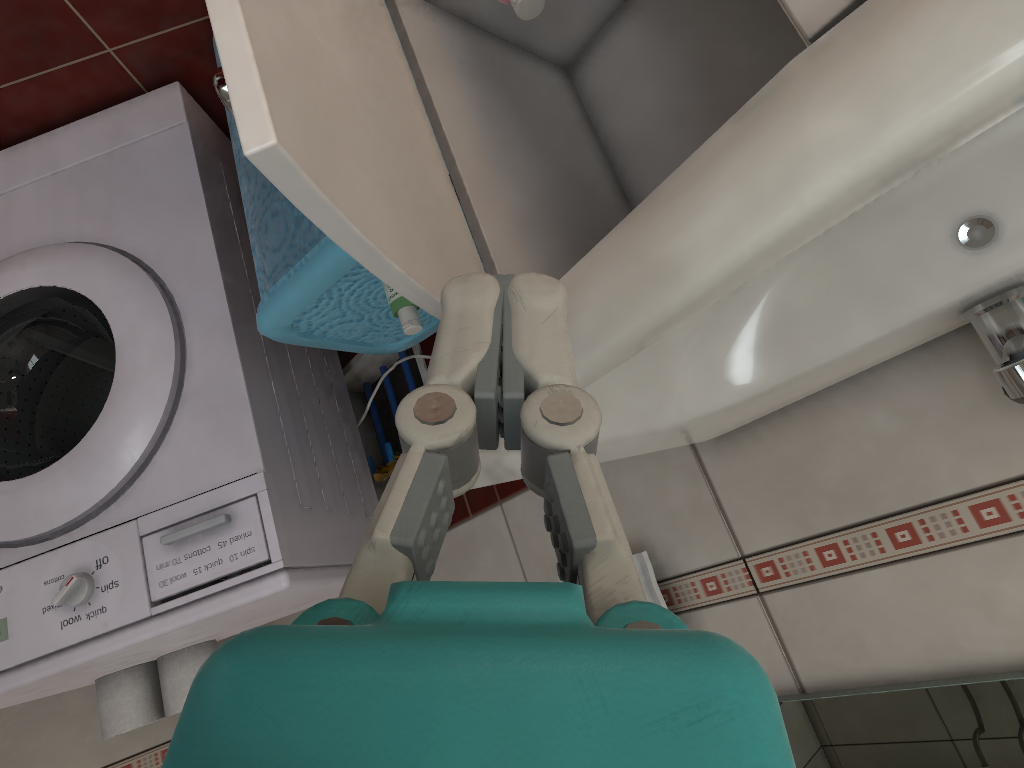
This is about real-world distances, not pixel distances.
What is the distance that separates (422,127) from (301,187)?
1.181 feet

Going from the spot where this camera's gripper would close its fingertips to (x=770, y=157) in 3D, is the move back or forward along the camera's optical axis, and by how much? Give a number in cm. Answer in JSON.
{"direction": "forward", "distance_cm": 8.8}

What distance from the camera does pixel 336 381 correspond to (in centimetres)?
121.6

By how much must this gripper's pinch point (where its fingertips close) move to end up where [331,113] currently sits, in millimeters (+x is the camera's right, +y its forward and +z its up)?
(-109, 248, 156)

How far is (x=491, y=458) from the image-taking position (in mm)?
418

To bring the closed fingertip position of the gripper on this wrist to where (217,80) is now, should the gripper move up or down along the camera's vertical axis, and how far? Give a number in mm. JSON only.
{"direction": "up", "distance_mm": 151}

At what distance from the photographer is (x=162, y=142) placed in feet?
3.14

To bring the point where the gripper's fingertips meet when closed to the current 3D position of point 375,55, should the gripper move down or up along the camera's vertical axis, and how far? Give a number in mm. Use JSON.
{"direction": "up", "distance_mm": 296}

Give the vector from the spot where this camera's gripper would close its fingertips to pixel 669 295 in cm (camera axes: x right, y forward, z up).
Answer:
(6.6, 12.6, 2.7)

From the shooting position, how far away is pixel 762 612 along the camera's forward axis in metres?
0.73

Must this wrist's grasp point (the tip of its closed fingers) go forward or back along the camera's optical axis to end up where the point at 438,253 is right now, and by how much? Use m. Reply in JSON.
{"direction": "forward", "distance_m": 0.358}

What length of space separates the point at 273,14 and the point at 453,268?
216 mm

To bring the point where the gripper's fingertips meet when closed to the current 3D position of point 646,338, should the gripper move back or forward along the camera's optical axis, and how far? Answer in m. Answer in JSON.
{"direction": "forward", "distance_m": 0.154}

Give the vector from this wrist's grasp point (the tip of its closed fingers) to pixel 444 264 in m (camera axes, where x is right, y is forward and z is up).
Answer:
(-0.052, 0.361, 0.086)

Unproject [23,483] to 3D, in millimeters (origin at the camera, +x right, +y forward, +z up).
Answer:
(-644, 796, -131)

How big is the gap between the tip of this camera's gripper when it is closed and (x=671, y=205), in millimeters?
156

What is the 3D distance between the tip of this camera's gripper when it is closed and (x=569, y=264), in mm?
568

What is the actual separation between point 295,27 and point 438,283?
180mm

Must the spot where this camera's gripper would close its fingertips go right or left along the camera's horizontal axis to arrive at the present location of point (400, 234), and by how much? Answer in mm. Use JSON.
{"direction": "left", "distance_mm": 74}

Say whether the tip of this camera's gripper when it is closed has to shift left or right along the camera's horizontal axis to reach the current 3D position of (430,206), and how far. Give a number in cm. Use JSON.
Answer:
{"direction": "left", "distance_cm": 6.8}
